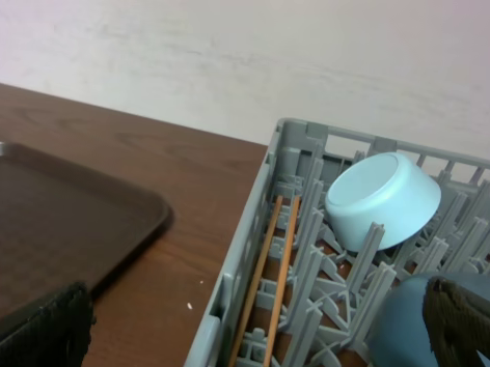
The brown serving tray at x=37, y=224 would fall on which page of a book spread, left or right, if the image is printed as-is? left
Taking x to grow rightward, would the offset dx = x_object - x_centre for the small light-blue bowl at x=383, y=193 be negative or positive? positive
